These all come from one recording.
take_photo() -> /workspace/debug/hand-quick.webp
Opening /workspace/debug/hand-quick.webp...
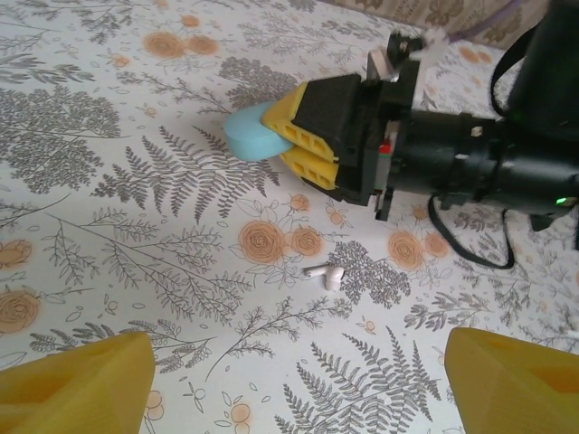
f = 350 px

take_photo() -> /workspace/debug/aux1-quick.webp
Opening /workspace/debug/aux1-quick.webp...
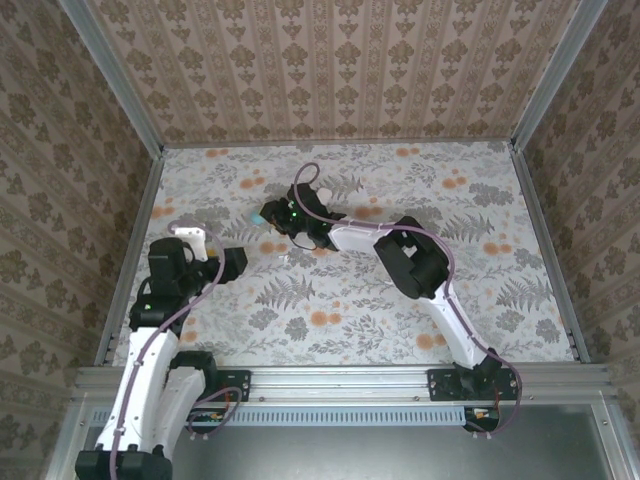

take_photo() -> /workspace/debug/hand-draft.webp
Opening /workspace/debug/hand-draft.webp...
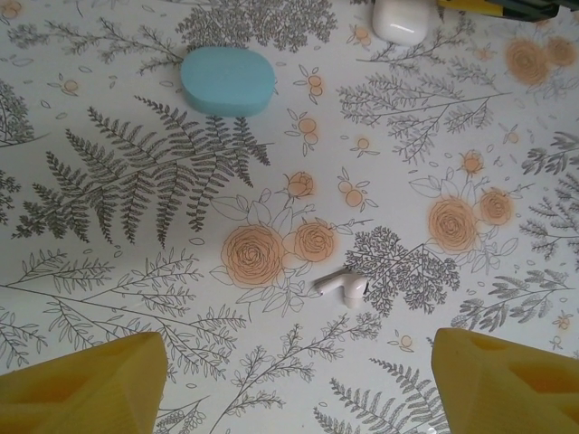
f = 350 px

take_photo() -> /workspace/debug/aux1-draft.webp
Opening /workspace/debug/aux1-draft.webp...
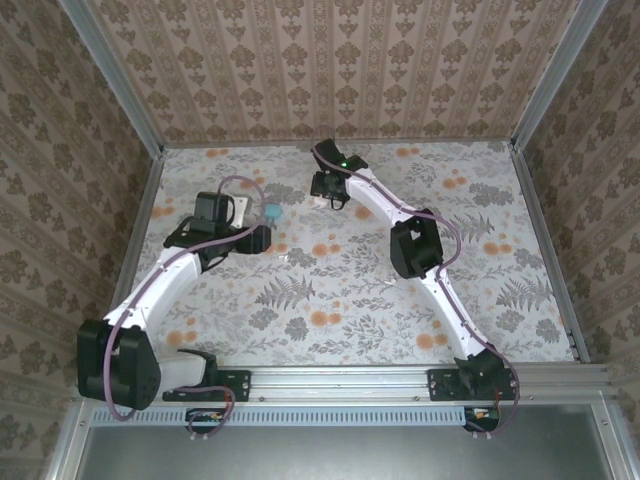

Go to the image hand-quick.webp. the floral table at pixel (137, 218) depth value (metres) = 0.28
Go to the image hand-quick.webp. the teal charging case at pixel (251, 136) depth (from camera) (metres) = 0.26
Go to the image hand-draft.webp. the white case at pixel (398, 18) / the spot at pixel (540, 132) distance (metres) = 0.15
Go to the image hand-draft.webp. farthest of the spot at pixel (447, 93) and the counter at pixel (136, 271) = spot at pixel (447, 93)
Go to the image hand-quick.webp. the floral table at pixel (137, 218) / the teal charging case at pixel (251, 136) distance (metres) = 0.11
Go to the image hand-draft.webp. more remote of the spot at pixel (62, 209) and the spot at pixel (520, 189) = spot at pixel (520, 189)
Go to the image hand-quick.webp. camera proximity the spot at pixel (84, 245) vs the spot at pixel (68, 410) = spot at pixel (68, 410)
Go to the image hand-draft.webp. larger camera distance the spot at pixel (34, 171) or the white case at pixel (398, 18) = white case at pixel (398, 18)
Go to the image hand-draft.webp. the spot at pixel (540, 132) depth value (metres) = 0.29
